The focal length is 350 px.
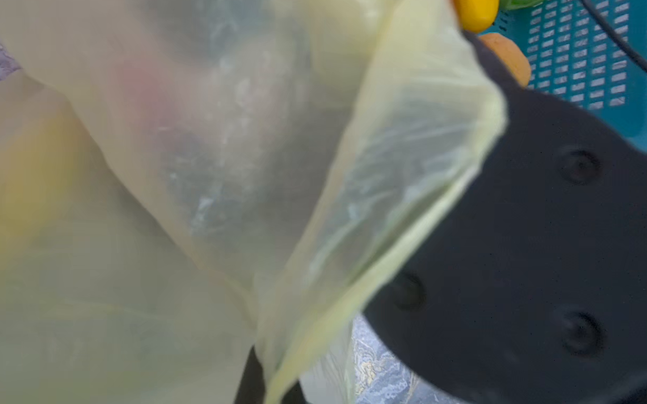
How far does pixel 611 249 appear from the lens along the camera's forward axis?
73 millimetres

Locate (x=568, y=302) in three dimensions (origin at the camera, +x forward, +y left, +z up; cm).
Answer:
(7.2, -4.2, -1.6)

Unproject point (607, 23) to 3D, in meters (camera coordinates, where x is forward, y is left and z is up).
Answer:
(0.334, -0.244, 0.147)

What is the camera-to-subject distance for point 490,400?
0.234 ft

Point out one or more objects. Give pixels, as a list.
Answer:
- black cable (621, 42)

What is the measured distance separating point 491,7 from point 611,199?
324 mm

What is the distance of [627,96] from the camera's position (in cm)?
31.1

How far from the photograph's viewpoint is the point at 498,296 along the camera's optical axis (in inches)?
2.90

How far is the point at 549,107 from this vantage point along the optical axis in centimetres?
7.8

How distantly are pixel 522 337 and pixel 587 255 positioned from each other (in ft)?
0.059

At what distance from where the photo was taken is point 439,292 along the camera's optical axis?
0.246 feet

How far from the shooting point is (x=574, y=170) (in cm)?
7.6

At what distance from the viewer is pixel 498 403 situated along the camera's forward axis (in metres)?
0.071

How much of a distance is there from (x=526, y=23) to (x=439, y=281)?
422 mm

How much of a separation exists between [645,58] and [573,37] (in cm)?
6.3
